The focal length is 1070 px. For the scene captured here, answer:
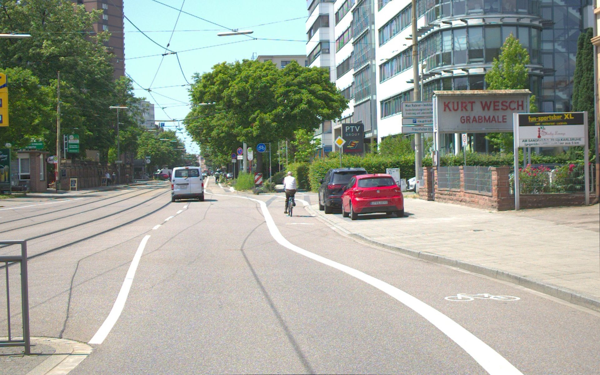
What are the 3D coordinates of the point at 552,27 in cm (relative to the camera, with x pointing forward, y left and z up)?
(7352, -1750, 1062)

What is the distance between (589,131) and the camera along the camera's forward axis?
104 ft

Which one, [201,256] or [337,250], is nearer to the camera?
[201,256]

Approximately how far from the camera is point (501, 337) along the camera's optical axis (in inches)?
380

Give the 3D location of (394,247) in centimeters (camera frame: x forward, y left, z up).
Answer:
(2066, -187, -123)

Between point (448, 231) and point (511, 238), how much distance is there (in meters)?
3.03

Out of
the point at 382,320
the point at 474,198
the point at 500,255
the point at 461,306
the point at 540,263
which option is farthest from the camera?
the point at 474,198

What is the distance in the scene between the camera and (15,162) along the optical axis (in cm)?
7428

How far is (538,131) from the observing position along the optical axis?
3186cm

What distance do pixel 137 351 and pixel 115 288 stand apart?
5.00 m

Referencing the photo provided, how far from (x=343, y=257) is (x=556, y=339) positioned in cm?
926

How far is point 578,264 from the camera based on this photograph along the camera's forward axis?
15.4 meters

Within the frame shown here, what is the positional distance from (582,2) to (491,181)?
40.2 m

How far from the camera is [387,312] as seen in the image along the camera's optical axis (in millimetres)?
11396

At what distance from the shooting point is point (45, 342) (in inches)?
367

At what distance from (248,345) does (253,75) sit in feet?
213

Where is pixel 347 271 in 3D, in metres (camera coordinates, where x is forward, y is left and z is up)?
(16.12, -0.74, -1.31)

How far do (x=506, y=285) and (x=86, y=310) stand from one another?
5.73 m

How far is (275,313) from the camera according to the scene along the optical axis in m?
11.2

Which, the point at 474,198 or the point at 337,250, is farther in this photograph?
the point at 474,198

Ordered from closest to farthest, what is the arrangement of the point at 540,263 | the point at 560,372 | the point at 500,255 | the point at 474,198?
the point at 560,372, the point at 540,263, the point at 500,255, the point at 474,198

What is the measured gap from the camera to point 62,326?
1036 centimetres

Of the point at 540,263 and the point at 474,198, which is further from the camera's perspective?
the point at 474,198
